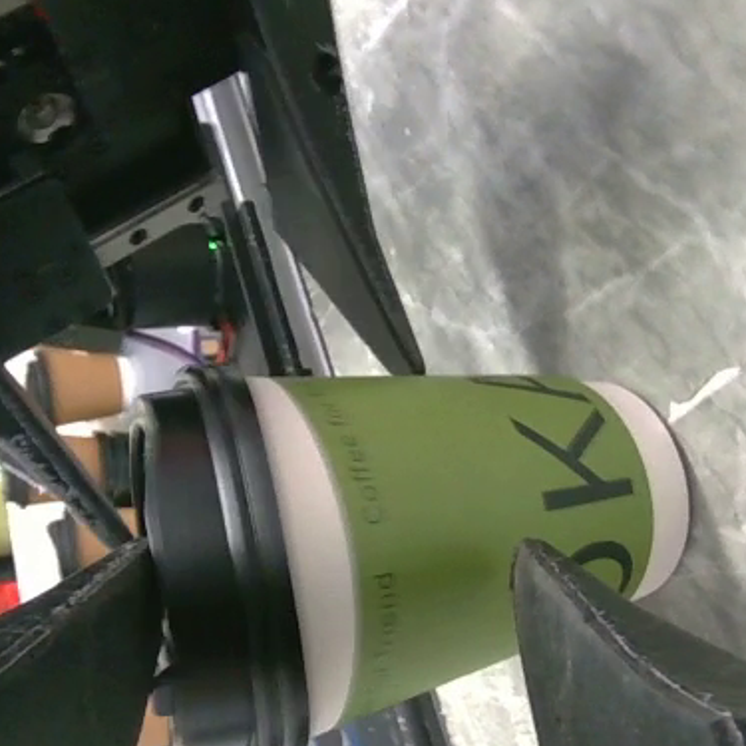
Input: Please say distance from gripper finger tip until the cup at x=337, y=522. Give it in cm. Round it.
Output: ~1 cm.
